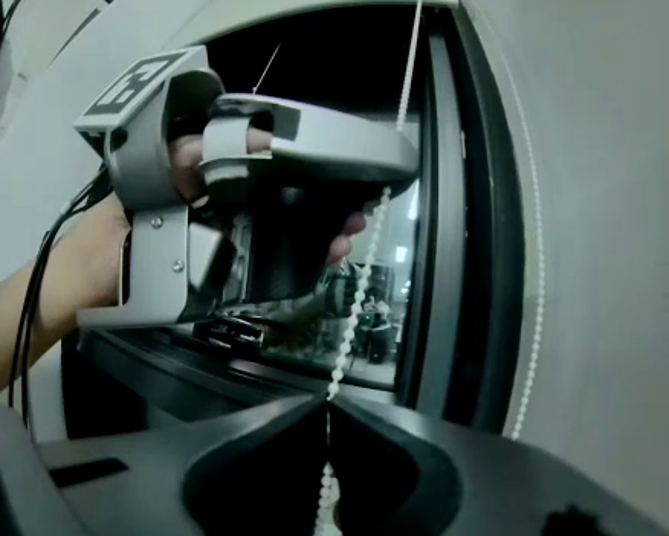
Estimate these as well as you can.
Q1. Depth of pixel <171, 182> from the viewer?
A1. 9.7 cm

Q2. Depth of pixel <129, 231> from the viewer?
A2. 10.0 cm

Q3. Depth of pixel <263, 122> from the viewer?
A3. 11.5 cm

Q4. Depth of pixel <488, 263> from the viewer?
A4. 20.3 cm

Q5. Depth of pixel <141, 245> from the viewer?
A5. 10.0 cm

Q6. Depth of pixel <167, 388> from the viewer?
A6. 28.1 cm

